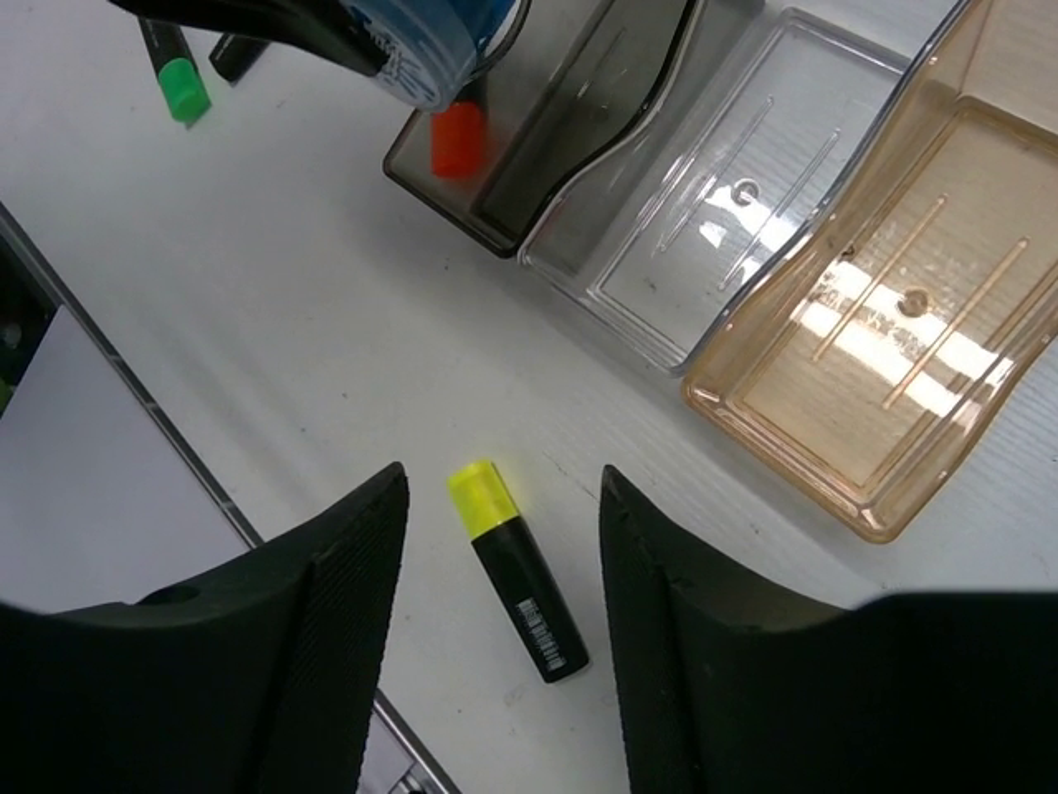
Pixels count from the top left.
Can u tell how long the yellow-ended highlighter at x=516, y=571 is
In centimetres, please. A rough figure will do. It comes to about 11 centimetres.
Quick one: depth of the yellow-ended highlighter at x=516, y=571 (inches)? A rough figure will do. That's 12 inches.
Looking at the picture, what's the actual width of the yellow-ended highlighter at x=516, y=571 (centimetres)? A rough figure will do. Close to 3 centimetres.
